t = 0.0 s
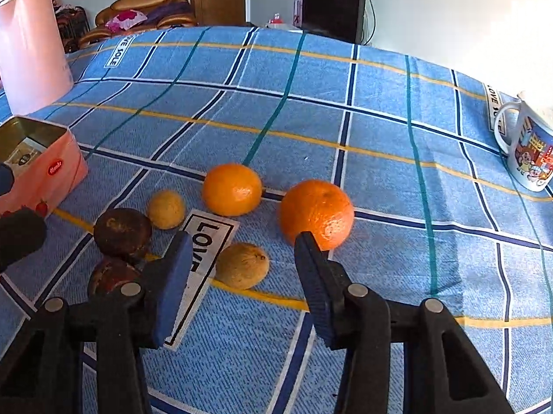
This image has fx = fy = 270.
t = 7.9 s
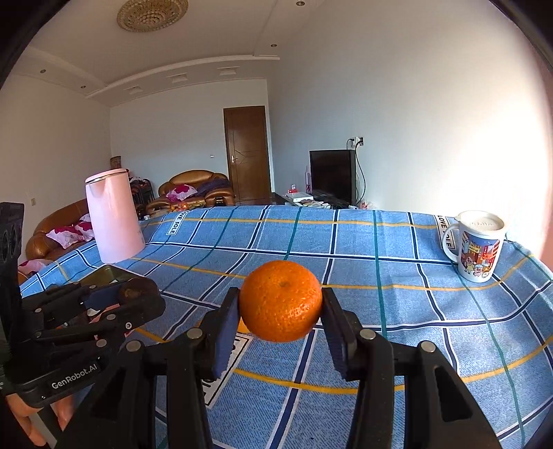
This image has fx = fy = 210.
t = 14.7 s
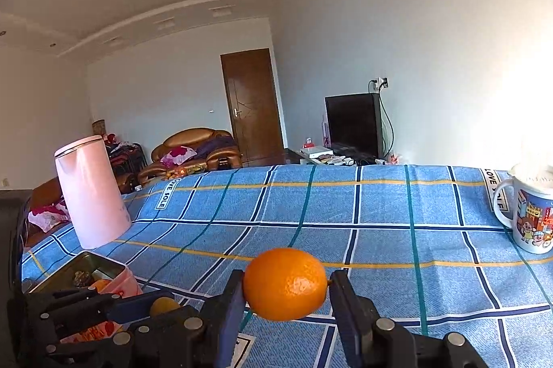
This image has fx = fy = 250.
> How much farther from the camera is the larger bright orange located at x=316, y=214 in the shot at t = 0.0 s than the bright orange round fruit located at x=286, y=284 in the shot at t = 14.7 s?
44 millimetres
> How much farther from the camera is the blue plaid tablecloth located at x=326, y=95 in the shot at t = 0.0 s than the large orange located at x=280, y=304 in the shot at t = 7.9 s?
210 millimetres
